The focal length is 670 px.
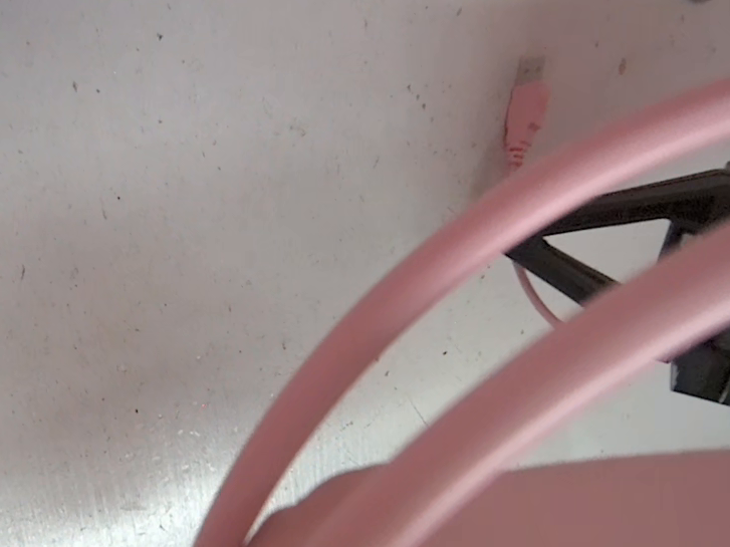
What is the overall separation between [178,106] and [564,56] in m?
0.227

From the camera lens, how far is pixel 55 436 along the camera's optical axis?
20.7 cm

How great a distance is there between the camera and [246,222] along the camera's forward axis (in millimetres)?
261

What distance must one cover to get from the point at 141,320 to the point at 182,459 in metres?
0.053

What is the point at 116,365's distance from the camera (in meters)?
0.223

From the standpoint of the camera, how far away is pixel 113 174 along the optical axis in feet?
0.724

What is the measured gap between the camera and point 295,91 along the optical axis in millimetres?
275

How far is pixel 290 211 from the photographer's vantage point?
10.85 inches

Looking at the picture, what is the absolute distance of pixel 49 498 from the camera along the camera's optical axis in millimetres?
205

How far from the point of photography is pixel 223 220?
0.831ft

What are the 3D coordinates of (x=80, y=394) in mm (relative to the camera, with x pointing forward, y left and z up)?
(213, 97, -38)

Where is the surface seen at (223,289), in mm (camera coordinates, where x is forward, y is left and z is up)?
(254, 55, -6)

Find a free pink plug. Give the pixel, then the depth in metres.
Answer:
[522,120], 0.372 metres

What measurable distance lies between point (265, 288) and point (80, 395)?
0.085m
